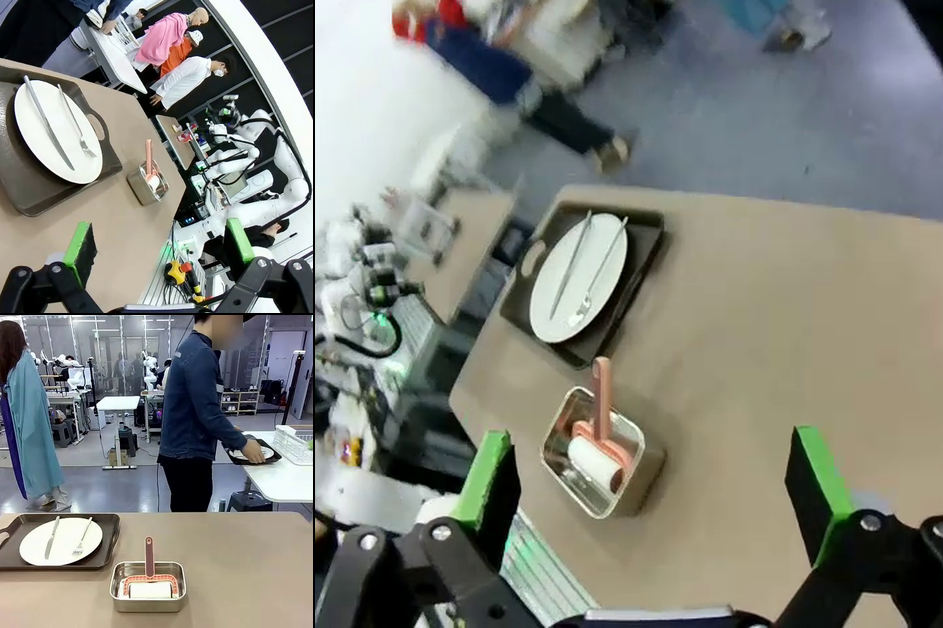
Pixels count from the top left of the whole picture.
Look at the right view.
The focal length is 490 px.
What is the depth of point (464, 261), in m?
2.046
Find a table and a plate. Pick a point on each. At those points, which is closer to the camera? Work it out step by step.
Table: at (838, 333), depth ≈ 51.1 cm
Plate: at (579, 275), depth ≈ 87.9 cm
Depths: 51.1 < 87.9
Closer: table
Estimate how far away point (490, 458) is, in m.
0.120
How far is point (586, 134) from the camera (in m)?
2.913
